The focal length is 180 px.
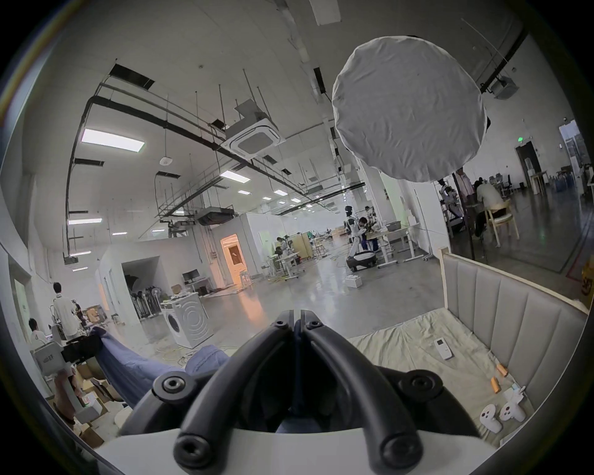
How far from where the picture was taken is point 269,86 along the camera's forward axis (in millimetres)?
3536

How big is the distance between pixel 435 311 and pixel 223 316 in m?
4.124

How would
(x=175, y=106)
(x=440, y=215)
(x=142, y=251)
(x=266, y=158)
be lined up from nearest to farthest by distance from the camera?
(x=440, y=215)
(x=175, y=106)
(x=142, y=251)
(x=266, y=158)

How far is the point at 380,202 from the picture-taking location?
205.31 inches

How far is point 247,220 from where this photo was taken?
23.966ft

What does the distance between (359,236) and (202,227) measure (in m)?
6.946

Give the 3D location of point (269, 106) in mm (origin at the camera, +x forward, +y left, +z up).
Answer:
(4349, 832, 3980)

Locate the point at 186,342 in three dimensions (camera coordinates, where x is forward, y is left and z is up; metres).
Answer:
(2.165, 1.825, -1.728)

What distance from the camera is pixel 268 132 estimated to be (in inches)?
116.25

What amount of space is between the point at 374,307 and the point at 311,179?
23.506 ft

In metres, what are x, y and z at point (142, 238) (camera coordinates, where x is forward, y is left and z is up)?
(5.554, 6.593, -0.056)

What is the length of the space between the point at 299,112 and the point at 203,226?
251.91 inches

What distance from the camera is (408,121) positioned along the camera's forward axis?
24.26 inches

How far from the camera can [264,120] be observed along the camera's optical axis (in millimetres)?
2580

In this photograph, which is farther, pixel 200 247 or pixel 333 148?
pixel 200 247

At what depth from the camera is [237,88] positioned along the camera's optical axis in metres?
3.262

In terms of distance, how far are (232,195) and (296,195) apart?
313.7cm

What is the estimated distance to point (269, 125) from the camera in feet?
8.979

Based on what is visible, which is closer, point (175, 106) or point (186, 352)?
point (186, 352)

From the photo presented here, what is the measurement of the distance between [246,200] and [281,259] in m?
3.784

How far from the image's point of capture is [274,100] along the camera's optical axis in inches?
162.45

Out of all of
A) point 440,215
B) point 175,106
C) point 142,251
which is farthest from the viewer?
point 142,251

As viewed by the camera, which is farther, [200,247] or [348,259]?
[200,247]
